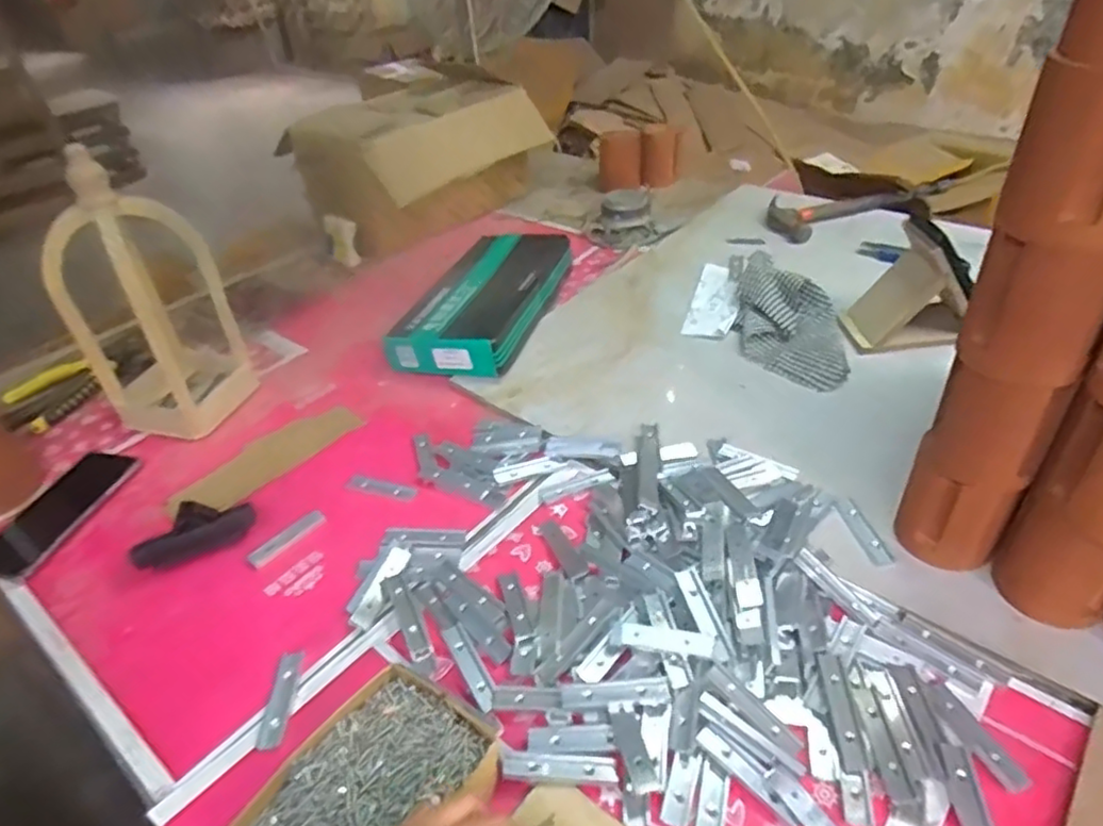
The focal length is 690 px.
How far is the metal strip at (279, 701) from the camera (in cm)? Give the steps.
Opposite edges: (296, 652), (264, 750)
Real size parallel to the image plane ≈ 8.2 cm
Apparent size = sqrt((296 - 264)^2 + (750 - 652)^2) = 103 px
Distance = focal length * real size / apparent size = 690 * 8.2 / 103 = 54.9 cm
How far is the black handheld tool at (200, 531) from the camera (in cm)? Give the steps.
Opposite edges: (129, 553), (253, 507)
Real size parallel to the image plane ≈ 12.9 cm
Apparent size = sqrt((253 - 129)^2 + (553 - 507)^2) = 132 px
Distance = focal length * real size / apparent size = 690 * 12.9 / 132 = 67.4 cm
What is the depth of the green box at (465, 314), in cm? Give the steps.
Opposite edges: (422, 373), (562, 234)
Real size parallel to the image plane ≈ 27.7 cm
Apparent size = sqrt((562 - 422)^2 + (373 - 234)^2) = 197 px
Distance = focal length * real size / apparent size = 690 * 27.7 / 197 = 97.0 cm
